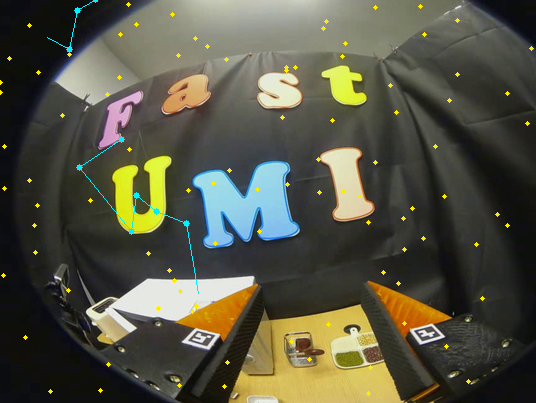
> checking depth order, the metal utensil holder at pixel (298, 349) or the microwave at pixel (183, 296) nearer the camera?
the metal utensil holder
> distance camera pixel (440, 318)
Roughly 6 cm from the viewpoint.
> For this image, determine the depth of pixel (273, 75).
Around 71 cm.
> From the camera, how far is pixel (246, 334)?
Around 9 cm.
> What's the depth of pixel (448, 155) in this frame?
Somewhere near 48 cm.
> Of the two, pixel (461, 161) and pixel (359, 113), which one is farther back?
Pixel (359, 113), by depth.
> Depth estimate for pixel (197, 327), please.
Approximately 8 cm.
